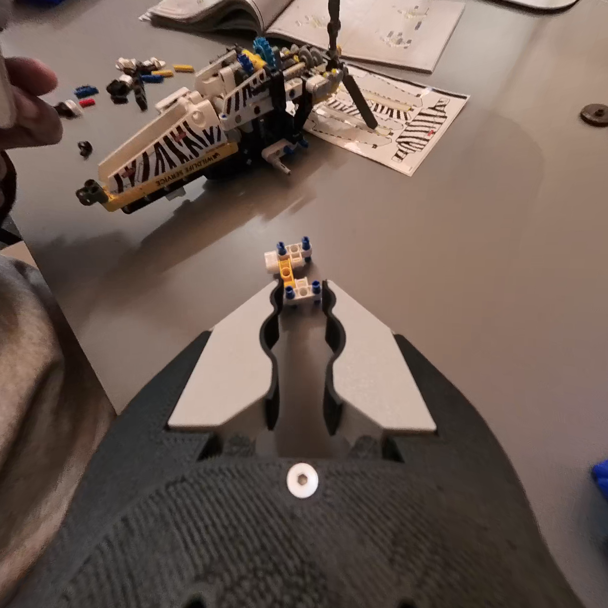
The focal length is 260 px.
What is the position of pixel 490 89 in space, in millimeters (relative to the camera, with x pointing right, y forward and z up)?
(167, 229, 192)

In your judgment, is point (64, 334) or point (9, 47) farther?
point (9, 47)

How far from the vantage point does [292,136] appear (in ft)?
0.666

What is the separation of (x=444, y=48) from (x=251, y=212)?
263mm

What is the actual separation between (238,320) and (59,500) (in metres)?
0.192

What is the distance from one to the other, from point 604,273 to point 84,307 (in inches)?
13.66

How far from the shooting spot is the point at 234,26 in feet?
0.941

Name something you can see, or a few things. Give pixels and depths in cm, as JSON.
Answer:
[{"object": "grey table", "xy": [460, 246], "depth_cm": 17.5}, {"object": "open instruction booklet", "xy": [374, 32], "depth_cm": 27.4}, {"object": "dark round disc", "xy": [593, 112], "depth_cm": 20.4}]

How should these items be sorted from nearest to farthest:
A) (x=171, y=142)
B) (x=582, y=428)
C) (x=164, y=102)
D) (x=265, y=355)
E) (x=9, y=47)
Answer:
(x=265, y=355), (x=582, y=428), (x=171, y=142), (x=164, y=102), (x=9, y=47)

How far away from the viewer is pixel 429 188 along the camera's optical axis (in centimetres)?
19.6

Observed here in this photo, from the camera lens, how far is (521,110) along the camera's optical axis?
0.216 metres

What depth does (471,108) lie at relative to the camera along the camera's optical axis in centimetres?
22.2

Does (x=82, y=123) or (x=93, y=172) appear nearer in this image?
(x=93, y=172)

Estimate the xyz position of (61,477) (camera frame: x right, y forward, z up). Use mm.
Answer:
(-161, 170, -115)

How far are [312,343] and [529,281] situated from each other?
0.470 ft

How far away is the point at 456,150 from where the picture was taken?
20.7 cm

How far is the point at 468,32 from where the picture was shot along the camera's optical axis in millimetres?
262

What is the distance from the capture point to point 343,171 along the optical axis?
21.0 cm
